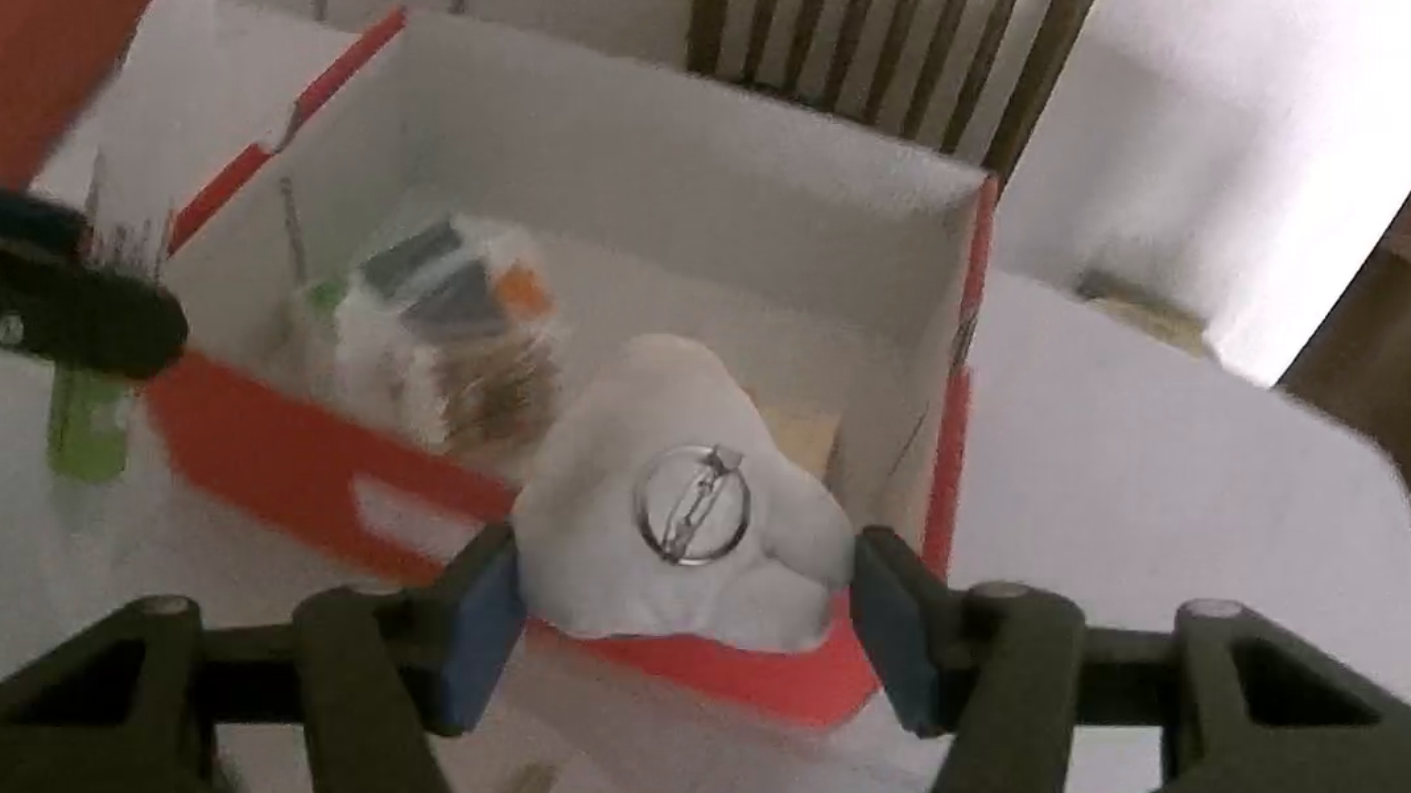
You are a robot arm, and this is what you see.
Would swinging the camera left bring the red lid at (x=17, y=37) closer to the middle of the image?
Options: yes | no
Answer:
yes
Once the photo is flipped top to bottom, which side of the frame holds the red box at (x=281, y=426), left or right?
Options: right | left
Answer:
left
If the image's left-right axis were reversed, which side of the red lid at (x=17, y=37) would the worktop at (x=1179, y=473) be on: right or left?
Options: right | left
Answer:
left
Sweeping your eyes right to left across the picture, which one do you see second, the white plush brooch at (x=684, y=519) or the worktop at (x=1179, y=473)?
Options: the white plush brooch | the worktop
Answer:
the white plush brooch
